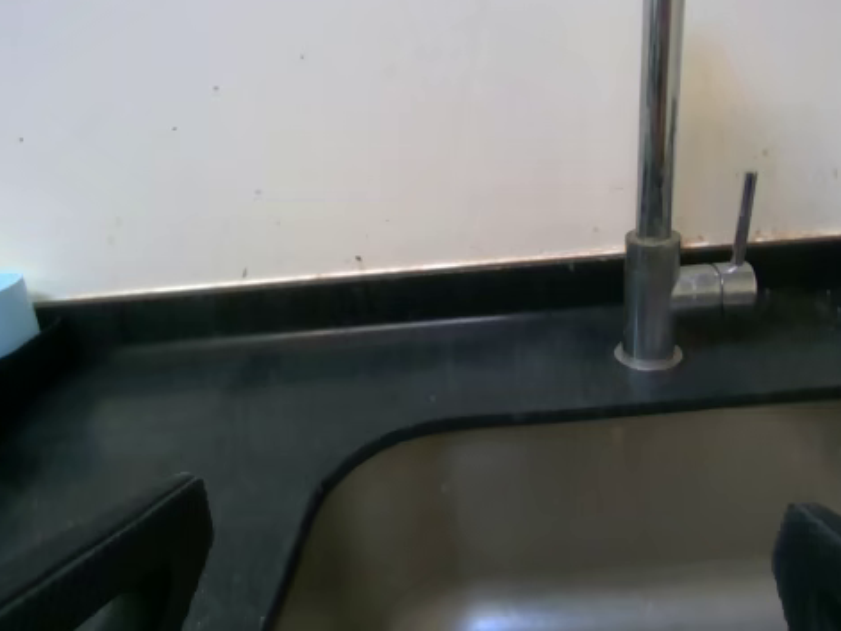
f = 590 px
is there a faucet here
Reply YES or NO.
YES
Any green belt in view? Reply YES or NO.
NO
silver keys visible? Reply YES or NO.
NO
